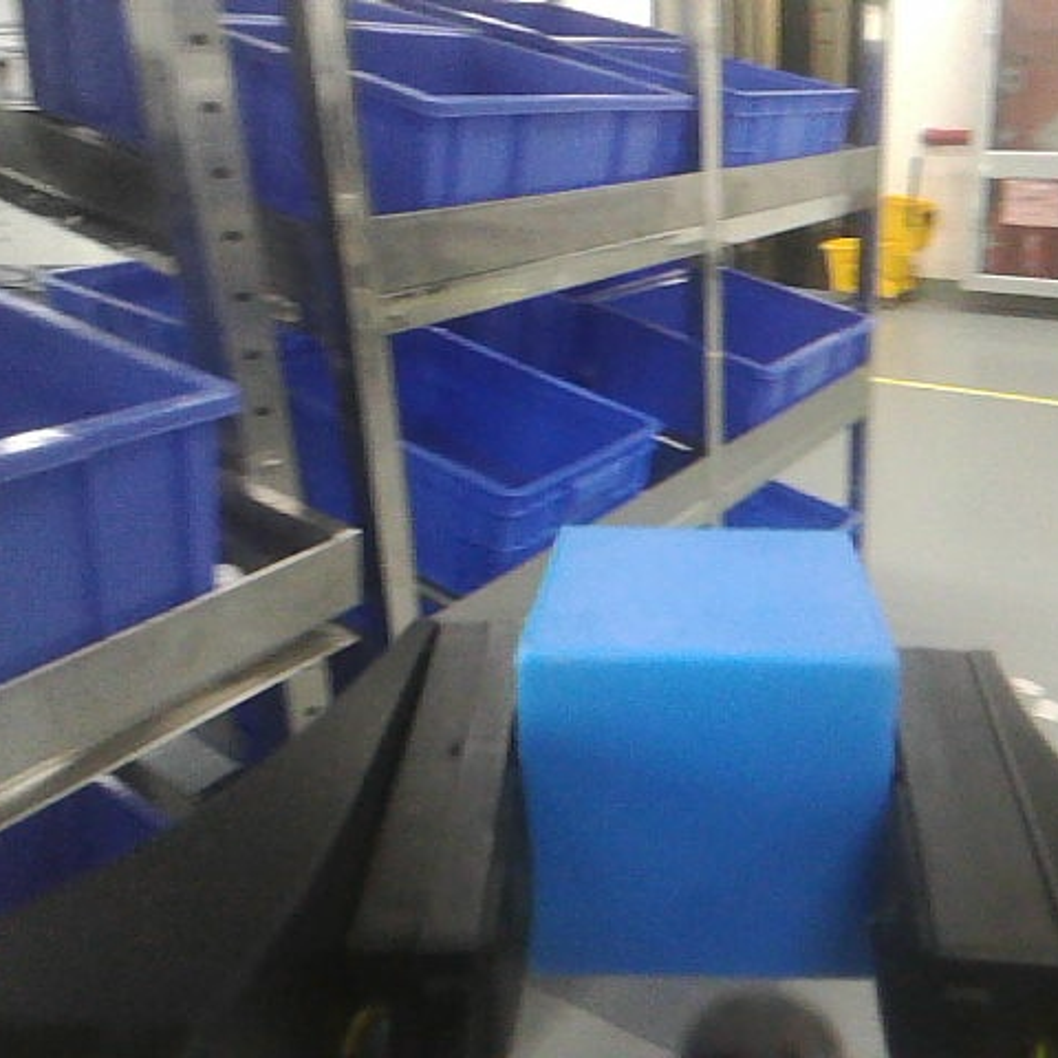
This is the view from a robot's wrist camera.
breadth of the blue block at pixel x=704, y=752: 33 millimeters
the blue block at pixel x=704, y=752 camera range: 96 millimeters
